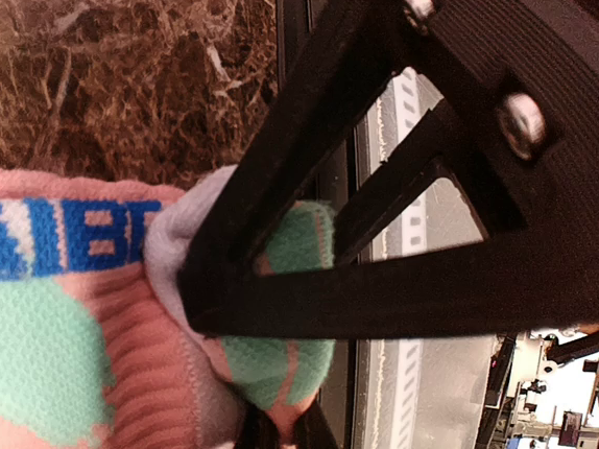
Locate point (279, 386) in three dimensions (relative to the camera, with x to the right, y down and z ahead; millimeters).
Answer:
(-4, 36, 74)

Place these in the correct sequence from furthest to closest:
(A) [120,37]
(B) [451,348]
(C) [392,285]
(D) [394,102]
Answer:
(B) [451,348], (D) [394,102], (A) [120,37], (C) [392,285]

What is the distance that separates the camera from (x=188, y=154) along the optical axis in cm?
8.6

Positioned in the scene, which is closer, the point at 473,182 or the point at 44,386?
the point at 44,386

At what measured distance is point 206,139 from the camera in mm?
90

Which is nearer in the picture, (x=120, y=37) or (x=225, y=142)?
(x=120, y=37)

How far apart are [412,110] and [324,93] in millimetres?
176

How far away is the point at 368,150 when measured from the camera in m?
0.157

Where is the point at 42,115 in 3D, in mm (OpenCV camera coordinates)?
(-51, -22, 57)

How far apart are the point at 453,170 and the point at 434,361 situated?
200mm

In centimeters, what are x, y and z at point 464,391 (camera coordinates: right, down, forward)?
(19.0, 18.8, 34.9)

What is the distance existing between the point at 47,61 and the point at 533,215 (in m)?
0.091

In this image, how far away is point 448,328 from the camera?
4.5 cm

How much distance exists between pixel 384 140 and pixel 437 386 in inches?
8.01

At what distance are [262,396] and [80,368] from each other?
0.040m

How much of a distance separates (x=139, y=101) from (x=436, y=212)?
202 millimetres

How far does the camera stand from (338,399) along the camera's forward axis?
0.142 meters

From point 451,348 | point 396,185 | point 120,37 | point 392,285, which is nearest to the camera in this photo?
point 392,285

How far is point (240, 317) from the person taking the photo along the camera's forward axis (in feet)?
0.209

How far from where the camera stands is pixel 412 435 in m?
0.214

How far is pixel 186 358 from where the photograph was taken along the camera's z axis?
0.229ft

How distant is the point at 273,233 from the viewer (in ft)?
0.222

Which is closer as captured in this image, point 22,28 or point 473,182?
point 22,28
